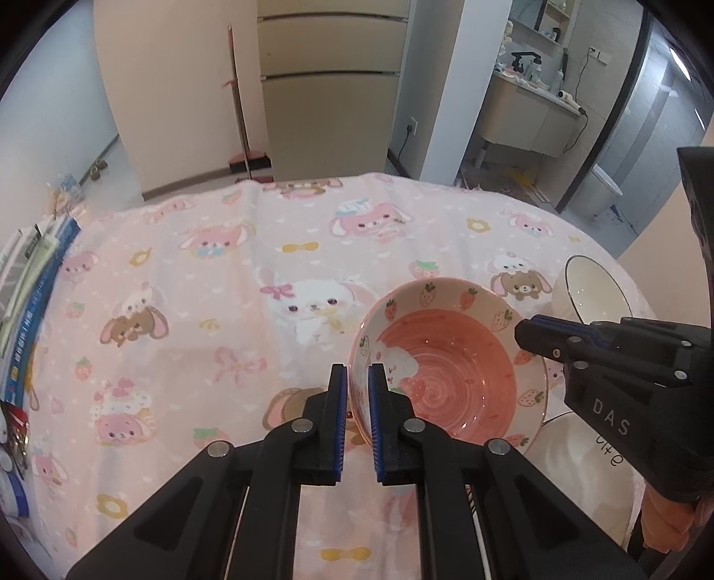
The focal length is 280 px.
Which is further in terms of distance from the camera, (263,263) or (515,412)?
(263,263)

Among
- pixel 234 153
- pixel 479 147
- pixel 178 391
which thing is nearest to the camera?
pixel 178 391

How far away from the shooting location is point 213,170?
1.341m

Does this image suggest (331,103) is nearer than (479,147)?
Yes

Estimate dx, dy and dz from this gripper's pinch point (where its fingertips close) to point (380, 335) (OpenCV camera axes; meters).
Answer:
(0.014, -0.015, 0.028)

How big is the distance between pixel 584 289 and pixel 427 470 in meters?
0.287

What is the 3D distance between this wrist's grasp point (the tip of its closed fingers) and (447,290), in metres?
0.076

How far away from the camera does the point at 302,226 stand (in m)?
0.274

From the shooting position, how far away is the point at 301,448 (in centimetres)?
7.1

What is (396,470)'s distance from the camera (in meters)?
0.063

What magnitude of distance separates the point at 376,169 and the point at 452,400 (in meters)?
1.218

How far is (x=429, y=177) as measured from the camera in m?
1.377

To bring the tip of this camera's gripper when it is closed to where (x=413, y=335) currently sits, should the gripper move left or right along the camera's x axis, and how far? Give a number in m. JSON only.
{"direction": "right", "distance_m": 0.038}

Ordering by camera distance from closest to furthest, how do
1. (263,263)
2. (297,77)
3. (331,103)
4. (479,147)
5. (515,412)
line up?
(515,412) → (263,263) → (297,77) → (331,103) → (479,147)

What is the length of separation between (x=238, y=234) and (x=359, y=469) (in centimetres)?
23.7

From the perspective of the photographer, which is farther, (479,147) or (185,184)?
(479,147)

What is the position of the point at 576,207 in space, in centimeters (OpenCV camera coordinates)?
(187.3, -80.0, 167.1)

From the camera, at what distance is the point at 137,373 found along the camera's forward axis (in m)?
0.175

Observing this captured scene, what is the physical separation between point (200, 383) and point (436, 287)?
0.607ft

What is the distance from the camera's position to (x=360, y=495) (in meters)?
0.151

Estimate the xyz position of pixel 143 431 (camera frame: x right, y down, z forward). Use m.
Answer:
(-0.172, 0.104, 0.152)

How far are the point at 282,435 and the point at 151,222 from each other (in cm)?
33.5

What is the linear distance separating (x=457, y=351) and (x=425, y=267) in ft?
0.354

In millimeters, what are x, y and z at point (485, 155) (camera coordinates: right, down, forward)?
(945, -1071, 1650)

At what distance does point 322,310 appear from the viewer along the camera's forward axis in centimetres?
22.5

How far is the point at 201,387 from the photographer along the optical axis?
0.180 m

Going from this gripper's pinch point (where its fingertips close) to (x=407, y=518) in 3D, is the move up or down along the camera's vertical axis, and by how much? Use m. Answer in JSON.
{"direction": "down", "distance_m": 0.115}
